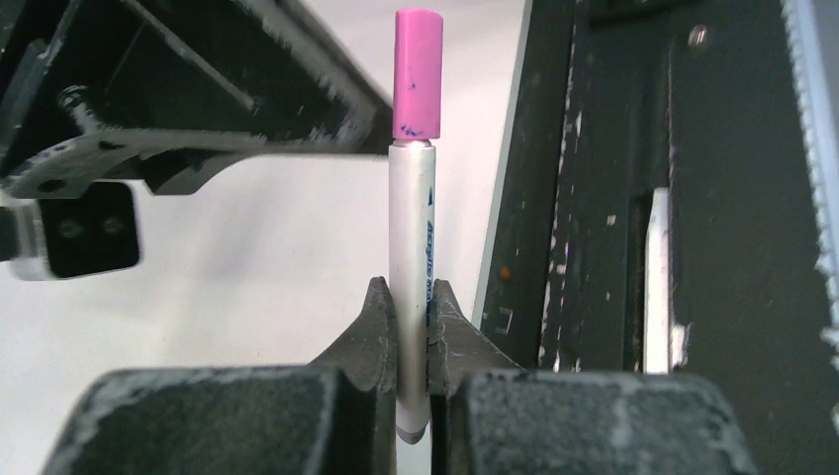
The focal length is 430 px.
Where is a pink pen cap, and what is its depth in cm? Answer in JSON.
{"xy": [418, 64], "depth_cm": 10.5}
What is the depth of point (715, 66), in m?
0.24
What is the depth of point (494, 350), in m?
0.09
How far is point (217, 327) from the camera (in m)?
0.33
